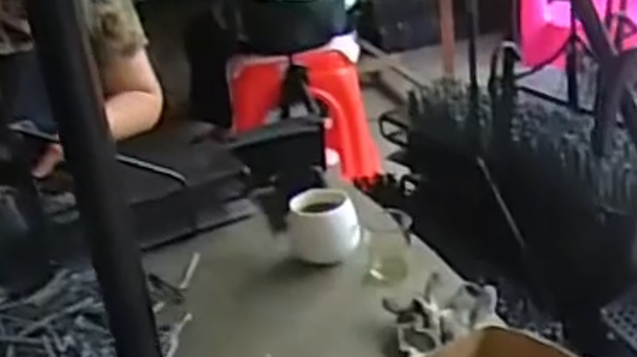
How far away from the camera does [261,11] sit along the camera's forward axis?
2342 millimetres

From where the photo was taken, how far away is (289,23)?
2.378m

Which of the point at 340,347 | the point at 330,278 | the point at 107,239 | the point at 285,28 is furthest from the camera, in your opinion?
the point at 285,28

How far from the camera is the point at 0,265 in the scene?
1275 millimetres

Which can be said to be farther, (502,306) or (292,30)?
(292,30)

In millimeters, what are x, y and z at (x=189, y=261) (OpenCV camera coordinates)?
(-175, 113, 1328)

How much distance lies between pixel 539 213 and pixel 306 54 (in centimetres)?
120.2

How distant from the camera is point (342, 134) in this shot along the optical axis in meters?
2.499

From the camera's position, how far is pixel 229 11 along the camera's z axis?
2378mm

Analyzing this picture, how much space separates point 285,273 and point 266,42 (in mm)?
1244

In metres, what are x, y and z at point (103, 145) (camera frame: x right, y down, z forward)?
(-0.041, -0.006, 0.190)

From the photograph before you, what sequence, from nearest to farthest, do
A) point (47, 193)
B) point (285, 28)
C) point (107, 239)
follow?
point (107, 239) < point (47, 193) < point (285, 28)

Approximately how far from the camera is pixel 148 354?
21.5 centimetres

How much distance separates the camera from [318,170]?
4.918 feet

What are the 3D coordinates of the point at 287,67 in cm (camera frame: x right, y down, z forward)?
(-7.5, -27.0, 240.6)

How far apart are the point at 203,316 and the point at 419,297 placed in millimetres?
263

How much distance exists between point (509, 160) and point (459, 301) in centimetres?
27.6

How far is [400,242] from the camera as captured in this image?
1.214 m

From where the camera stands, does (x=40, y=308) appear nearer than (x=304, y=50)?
Yes

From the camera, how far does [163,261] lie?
4.391 feet

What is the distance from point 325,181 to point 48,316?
475 millimetres

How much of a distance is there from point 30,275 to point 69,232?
0.081m
